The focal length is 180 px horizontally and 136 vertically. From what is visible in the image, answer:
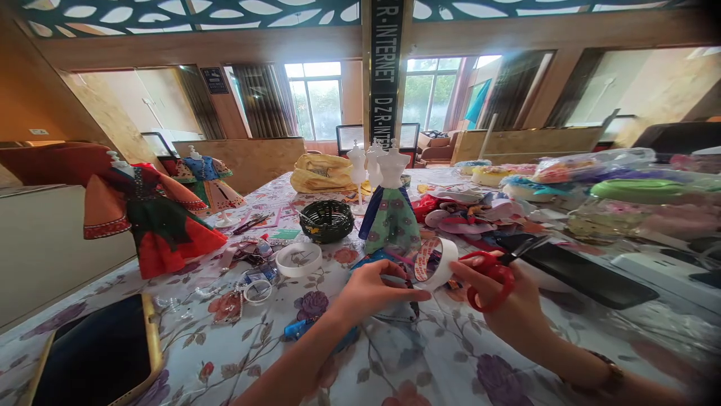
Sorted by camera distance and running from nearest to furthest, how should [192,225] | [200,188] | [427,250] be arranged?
[427,250]
[192,225]
[200,188]

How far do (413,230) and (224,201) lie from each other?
0.484 m

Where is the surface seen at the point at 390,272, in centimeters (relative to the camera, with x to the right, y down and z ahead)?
(5.5, 12.9, 26.4)

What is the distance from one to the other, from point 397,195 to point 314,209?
0.701 feet

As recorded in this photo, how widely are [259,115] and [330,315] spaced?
305.2cm

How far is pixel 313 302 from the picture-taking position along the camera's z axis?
26.0cm

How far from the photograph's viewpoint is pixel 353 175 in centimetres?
47.6

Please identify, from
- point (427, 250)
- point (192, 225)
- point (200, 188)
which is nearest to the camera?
point (427, 250)

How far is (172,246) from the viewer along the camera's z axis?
32.1 cm

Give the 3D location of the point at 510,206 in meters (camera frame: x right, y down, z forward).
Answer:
(0.387, 0.002, 0.441)

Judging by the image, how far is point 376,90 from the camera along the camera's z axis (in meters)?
6.839

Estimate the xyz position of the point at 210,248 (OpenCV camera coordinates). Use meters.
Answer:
(-0.307, 0.122, 0.385)

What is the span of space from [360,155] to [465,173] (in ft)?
2.702

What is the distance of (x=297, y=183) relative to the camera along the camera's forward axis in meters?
0.744

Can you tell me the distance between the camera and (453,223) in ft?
1.329

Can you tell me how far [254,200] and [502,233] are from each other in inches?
31.13

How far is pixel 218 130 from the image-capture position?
2.399m

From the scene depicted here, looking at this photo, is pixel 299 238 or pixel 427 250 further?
pixel 299 238

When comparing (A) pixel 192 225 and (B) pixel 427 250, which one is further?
(A) pixel 192 225

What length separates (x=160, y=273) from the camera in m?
0.320

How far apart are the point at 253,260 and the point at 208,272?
77mm

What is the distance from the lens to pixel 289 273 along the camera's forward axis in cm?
31.6
